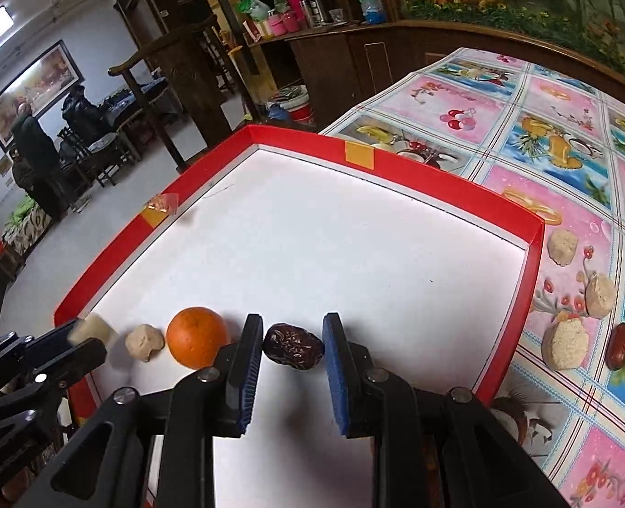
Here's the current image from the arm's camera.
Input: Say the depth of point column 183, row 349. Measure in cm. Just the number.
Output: 11.8
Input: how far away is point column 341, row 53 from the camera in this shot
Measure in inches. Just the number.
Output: 43.4
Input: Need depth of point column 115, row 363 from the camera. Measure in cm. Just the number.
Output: 15.0
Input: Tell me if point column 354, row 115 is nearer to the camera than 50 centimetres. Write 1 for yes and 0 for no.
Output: 1
